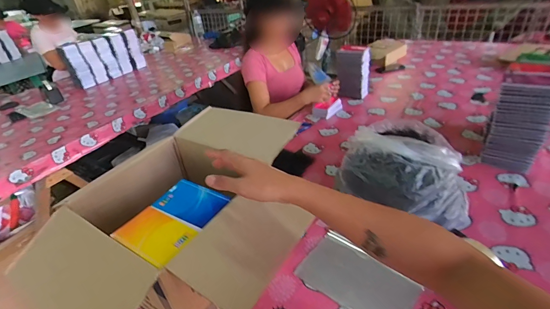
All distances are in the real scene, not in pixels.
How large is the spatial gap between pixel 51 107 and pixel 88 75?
16.97 inches

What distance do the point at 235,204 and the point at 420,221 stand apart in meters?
0.297

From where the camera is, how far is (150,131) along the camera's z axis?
108.06 inches

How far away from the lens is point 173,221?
0.530 m

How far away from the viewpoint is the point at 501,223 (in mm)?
864

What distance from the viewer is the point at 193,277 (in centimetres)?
43.7

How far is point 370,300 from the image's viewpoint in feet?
2.273

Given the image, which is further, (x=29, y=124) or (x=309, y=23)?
(x=309, y=23)

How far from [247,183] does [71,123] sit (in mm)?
1752

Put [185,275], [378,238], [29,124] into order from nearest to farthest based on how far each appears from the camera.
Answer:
[378,238], [185,275], [29,124]

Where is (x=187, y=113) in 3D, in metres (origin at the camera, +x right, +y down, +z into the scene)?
(-0.732, -0.343, 2.594)

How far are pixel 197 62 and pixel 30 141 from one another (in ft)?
4.626

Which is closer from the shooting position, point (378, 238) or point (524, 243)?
point (378, 238)

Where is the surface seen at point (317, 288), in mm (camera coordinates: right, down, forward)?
(99, 316, 728)

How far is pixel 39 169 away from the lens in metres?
1.430

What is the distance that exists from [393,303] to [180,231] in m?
0.495

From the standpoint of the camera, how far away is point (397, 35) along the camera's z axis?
261.3cm

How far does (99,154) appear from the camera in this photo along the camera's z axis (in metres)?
2.359

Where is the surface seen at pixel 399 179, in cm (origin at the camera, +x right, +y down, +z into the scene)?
(30.6, 6.1, 75.9)

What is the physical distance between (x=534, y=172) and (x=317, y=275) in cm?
86.5

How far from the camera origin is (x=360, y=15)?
257.1cm

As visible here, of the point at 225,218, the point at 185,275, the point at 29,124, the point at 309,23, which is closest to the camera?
the point at 185,275
